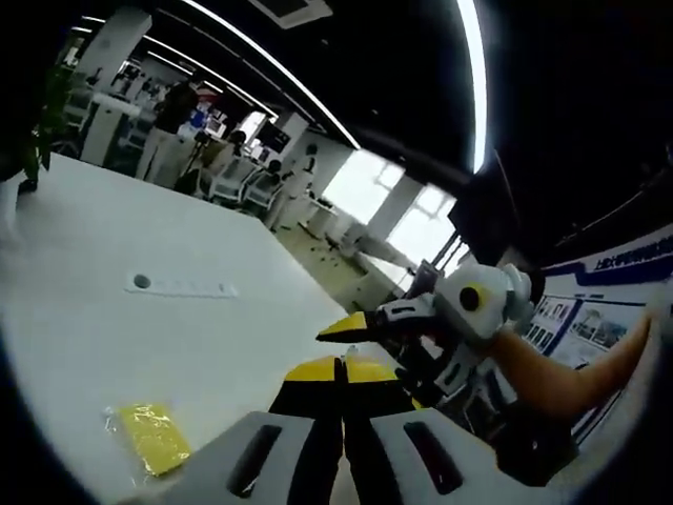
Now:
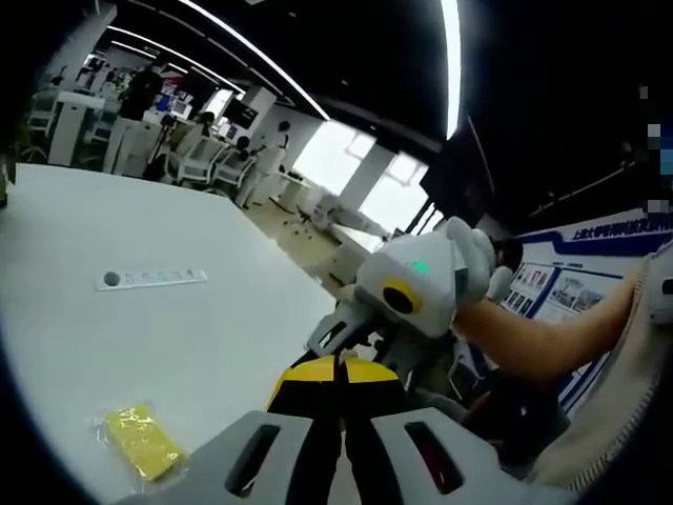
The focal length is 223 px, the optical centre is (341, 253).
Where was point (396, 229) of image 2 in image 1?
[423, 261]
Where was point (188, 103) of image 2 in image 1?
[222, 122]
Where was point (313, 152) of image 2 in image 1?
[343, 180]
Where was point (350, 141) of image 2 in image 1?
[380, 171]
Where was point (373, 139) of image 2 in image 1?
[402, 170]
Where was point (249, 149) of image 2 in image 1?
[281, 174]
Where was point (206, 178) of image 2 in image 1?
[237, 198]
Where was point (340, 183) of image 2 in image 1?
[368, 213]
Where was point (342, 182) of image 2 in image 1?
[370, 212]
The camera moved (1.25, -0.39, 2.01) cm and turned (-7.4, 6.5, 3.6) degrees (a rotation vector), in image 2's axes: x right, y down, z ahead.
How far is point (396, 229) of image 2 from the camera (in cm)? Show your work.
In image 1: (423, 261)
Lens distortion: small
Corrected for the turn = (423, 261) rotated by (7.4, -6.5, -3.6) degrees = (395, 228)
Shift in x = 395 - 396 = -1 px, too small to triangulate
Depth ~ 88.8 cm
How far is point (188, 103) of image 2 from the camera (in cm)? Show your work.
In image 1: (222, 122)
Lens distortion: too large to triangulate
Depth ~ 204.7 cm
